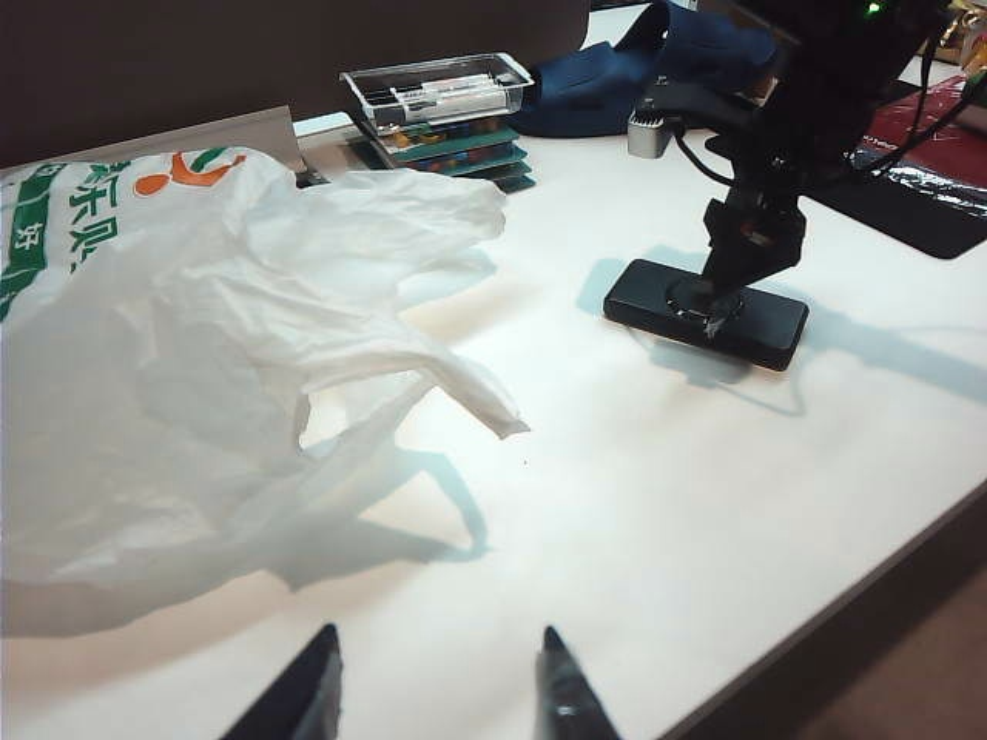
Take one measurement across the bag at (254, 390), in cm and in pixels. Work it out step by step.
True span ≈ 18.6 cm
Edges: (233, 148), (267, 525)
Span in pixels = √((267 - 233)² + (525 - 148)²) = 379 px
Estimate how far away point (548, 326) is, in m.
0.535
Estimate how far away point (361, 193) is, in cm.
47.9
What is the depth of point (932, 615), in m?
1.100
